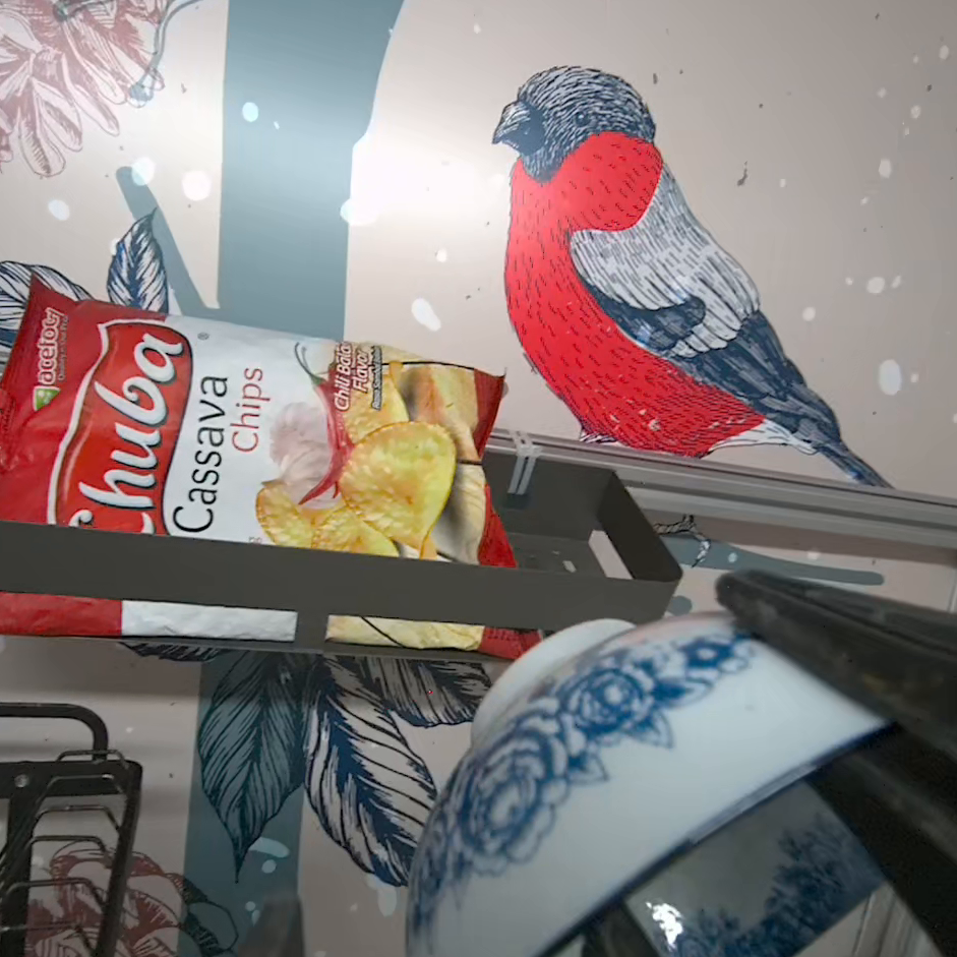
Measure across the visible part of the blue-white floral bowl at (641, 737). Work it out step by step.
Actual size ≈ 7.6 cm
Edge pixels: (407, 955), (845, 699)
Apparent size = √((845 − 407)² + (955 − 699)²) = 507 px
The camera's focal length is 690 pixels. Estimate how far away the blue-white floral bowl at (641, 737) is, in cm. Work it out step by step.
Distance = focal length × actual size / apparent size = 690 × 7.6 / 507 = 10.3 cm
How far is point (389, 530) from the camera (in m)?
0.353
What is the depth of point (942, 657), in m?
0.085
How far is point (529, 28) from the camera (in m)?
0.464
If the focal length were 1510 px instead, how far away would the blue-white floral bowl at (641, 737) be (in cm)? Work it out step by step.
Distance = focal length × actual size / apparent size = 1510 × 7.6 / 507 = 22.6 cm
